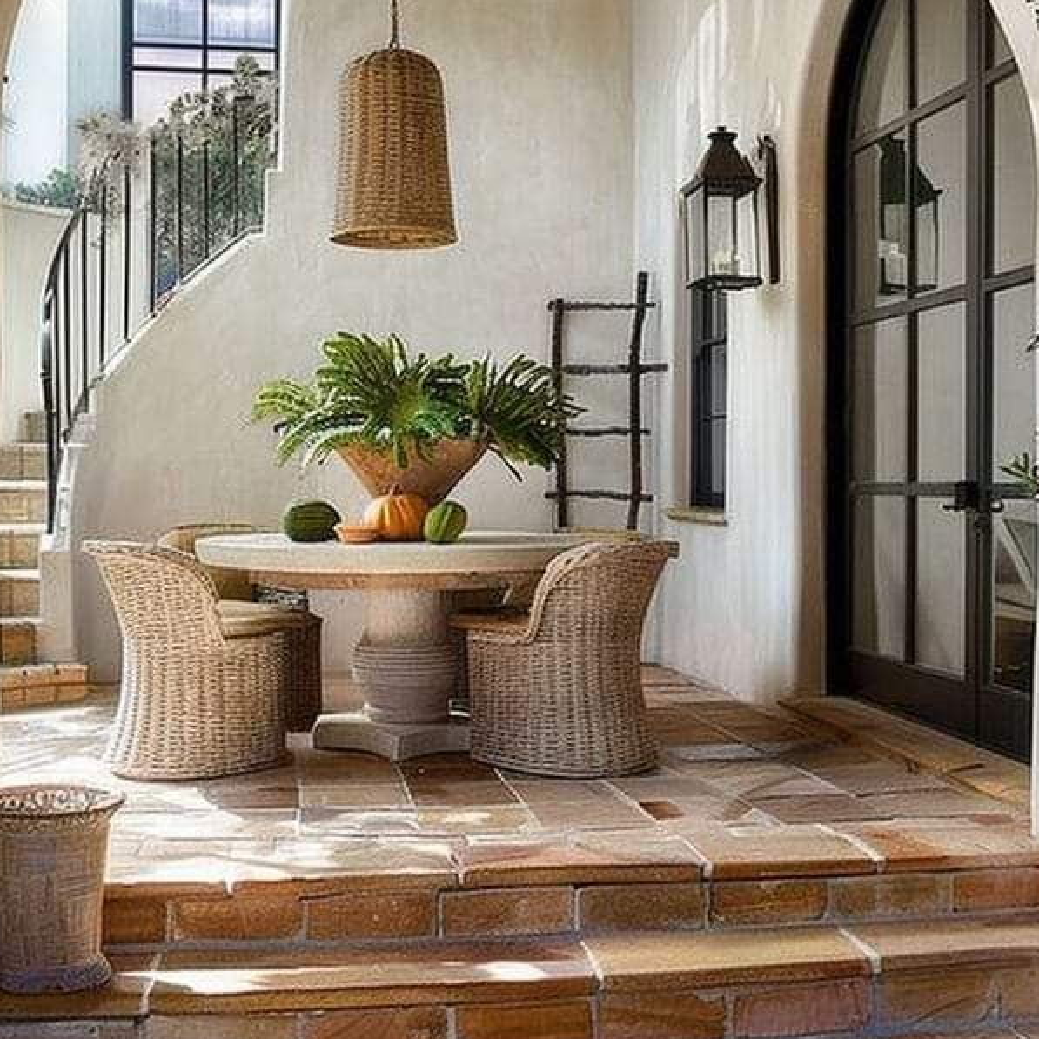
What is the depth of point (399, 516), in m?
4.422
